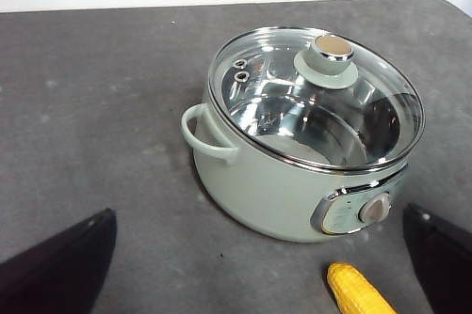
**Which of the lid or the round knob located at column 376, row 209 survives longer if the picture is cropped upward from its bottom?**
The lid

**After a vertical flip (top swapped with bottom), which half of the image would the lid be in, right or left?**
Right

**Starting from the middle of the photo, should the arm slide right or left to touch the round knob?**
Right

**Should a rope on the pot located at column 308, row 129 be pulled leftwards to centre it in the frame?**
Yes

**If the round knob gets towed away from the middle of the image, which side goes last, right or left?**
Left

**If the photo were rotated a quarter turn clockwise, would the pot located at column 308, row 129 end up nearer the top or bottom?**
Bottom

